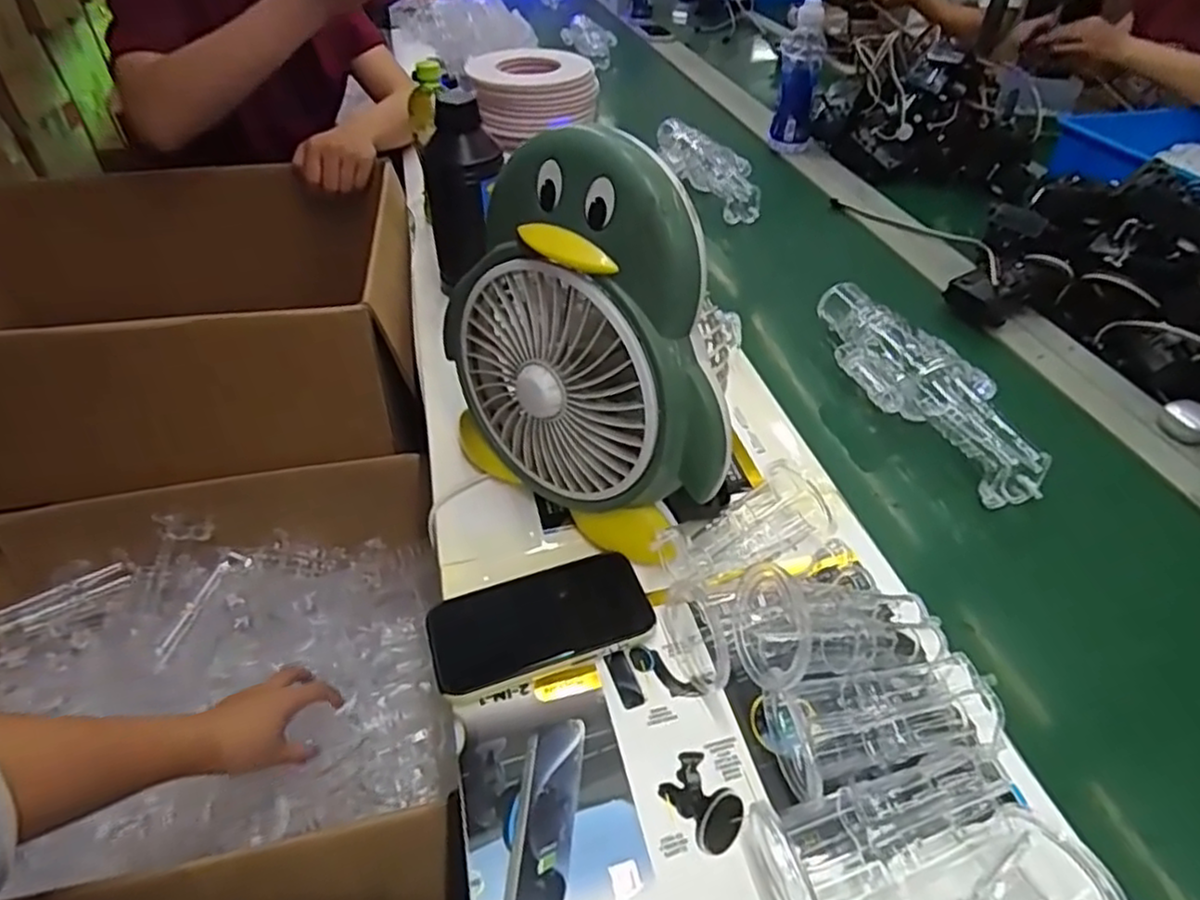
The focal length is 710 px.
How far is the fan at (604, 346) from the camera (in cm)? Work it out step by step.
Edge pixels: (574, 125), (635, 563)
Physical size across the line of sight: about 31.8 cm
Apparent size = sqrt((635 - 574)^2 + (563 - 125)^2) = 442 px
Depth = focal length * physical size / apparent size = 710 * 31.8 / 442 = 51.1 cm
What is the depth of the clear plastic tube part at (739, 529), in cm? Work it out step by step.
Edge pixels: (668, 583), (822, 493)
Physical size across the line of sight: about 13.4 cm
Apparent size = sqrt((822 - 668)^2 + (583 - 493)^2) = 178 px
Depth = focal length * physical size / apparent size = 710 * 13.4 / 178 = 53.4 cm
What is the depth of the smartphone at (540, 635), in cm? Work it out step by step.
Edge pixels: (431, 658), (645, 592)
Physical size across the line of sight: about 15.7 cm
Apparent size = sqrt((645 - 431)^2 + (658 - 592)^2) = 224 px
Depth = focal length * physical size / apparent size = 710 * 15.7 / 224 = 49.8 cm
